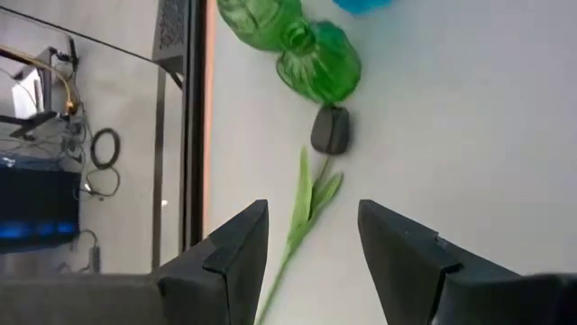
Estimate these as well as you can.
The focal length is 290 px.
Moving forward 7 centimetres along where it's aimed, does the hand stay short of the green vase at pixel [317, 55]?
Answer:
Yes
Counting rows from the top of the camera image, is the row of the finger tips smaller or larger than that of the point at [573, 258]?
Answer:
Smaller
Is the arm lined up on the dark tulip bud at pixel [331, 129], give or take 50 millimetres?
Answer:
Yes
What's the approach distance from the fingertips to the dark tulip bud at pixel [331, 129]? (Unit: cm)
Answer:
Around 15.6 centimetres
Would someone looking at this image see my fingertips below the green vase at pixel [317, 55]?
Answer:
Yes
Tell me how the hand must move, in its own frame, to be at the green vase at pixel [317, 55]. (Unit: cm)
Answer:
1.1 centimetres right, 5.8 centimetres up and 16.0 centimetres forward
